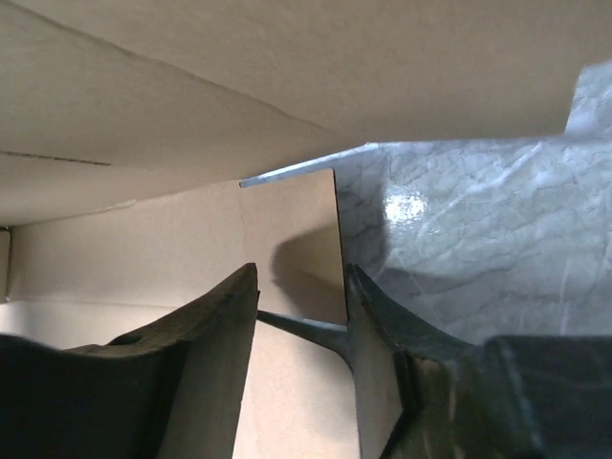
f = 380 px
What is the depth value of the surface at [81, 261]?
I'd estimate 252 millimeters.
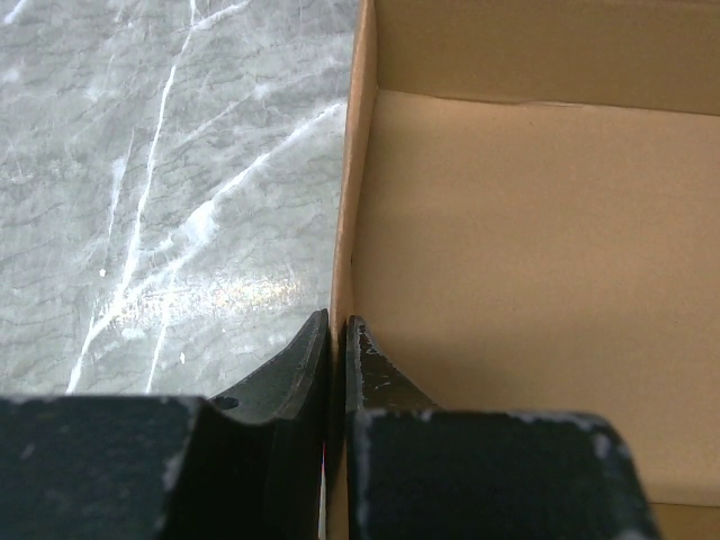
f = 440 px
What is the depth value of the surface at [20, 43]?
I'd estimate 199 millimeters.
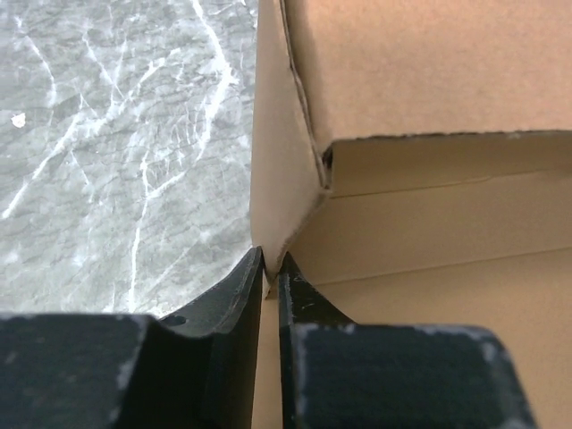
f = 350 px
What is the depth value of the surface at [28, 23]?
I'd estimate 257 millimeters.
